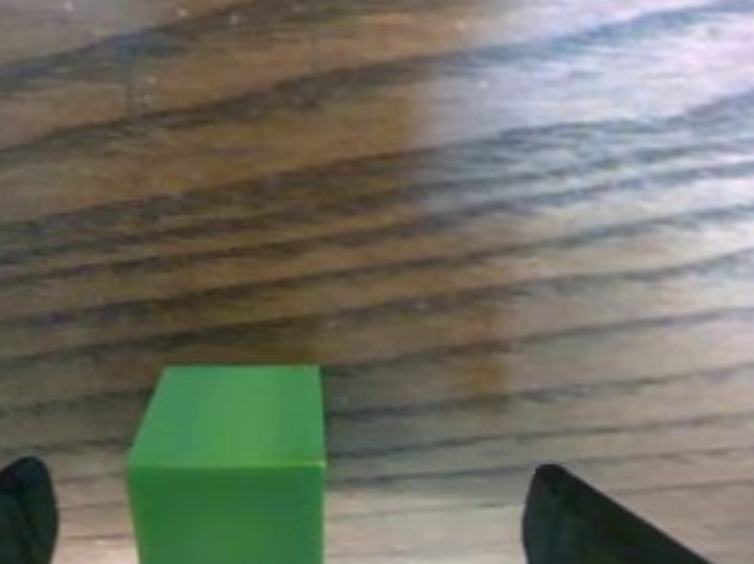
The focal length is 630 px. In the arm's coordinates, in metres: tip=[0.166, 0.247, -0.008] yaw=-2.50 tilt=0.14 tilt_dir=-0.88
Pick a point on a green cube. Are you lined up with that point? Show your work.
Green cube: at (227, 449)
Spot straight below the gripper: (288, 496)
Gap right in the image: about -0.008 m
Gap up in the image: about 0.016 m
Image right, in the arm's axes = (cos(yaw), sin(yaw)) = (cos(-2.50), sin(-2.50)) = (-0.801, -0.598)
Image up, in the arm's axes = (-sin(yaw), cos(yaw)) = (0.598, -0.801)
Move = gap right * image right + gap up * image up = -0.008 * (-0.801, -0.598) + 0.016 * (0.598, -0.801) = (0.016, -0.008) m
Target = tip + move = (0.166, 0.247) + (0.016, -0.008) = (0.182, 0.239) m
Length of the move = sqrt(0.016^2 + (-0.008)^2) = 0.018 m
Lined up (within 0.02 m)? 0.018 < 0.02, so yes
